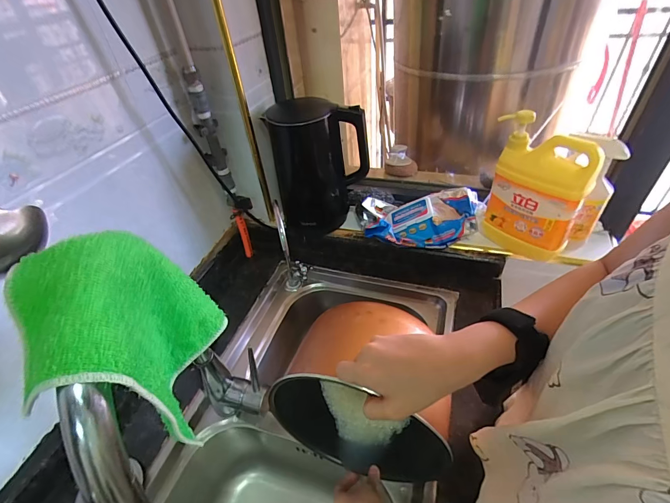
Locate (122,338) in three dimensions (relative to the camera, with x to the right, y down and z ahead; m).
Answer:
(-0.125, 0.051, 0.200)

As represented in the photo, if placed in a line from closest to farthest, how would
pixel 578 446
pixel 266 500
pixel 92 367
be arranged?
pixel 92 367 → pixel 578 446 → pixel 266 500

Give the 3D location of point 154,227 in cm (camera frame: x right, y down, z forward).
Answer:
(-33.0, -4.3, 62.1)

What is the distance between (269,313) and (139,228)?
0.290 m

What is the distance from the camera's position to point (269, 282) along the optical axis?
0.756 m

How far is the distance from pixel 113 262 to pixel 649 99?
80.8 centimetres

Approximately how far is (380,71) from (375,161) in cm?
55.6

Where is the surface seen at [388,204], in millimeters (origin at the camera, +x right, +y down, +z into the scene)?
(123, -107, 780)

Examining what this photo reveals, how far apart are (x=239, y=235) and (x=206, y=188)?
144mm

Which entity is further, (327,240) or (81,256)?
(327,240)

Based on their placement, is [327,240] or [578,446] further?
[327,240]

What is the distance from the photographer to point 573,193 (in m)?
0.533

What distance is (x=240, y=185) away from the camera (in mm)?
765

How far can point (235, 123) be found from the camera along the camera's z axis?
688 millimetres

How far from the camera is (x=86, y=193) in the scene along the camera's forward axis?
1.589 ft

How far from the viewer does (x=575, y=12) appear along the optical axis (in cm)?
76.9

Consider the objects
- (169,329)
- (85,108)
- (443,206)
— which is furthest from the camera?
(443,206)

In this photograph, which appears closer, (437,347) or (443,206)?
(437,347)

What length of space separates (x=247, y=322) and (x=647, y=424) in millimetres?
606

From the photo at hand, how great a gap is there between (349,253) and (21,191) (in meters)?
0.559

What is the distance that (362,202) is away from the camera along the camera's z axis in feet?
2.513

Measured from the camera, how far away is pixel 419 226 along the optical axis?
0.717 metres

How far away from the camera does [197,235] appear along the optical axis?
72.2 cm
